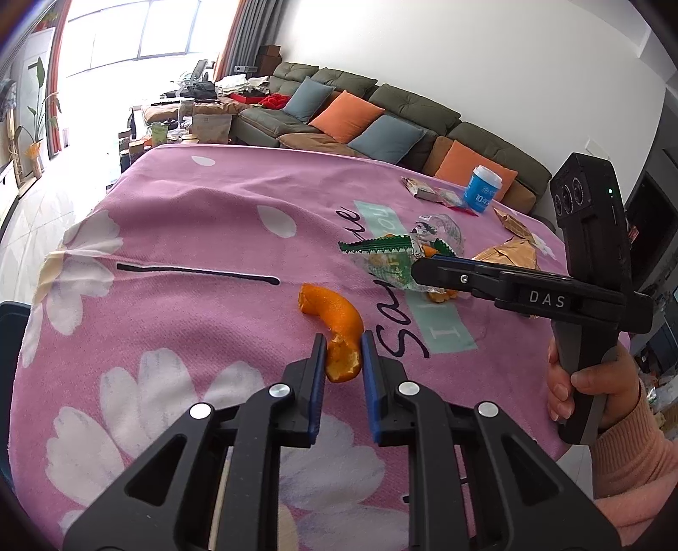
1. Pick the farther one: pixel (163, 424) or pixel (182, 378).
pixel (182, 378)
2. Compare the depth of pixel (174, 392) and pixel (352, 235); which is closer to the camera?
pixel (174, 392)
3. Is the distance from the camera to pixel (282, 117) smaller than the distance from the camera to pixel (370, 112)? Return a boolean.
false
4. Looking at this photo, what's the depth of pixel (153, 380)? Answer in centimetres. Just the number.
9.6
